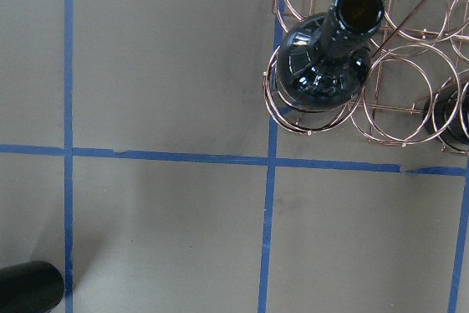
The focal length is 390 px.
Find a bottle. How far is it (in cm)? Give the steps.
Position in the image: (323, 66)
Edges: (283, 38), (370, 60)
Size in pixels = √((370 − 283)² + (60 − 38)²) = 90 px
Real size ≈ 6.7 cm
Depth = focal length × real size ÷ size in pixels = 390 × 6.7 ÷ 90 = 29.0 cm
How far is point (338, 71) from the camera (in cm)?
27.5
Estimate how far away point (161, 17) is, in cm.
44.5
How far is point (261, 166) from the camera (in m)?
0.47
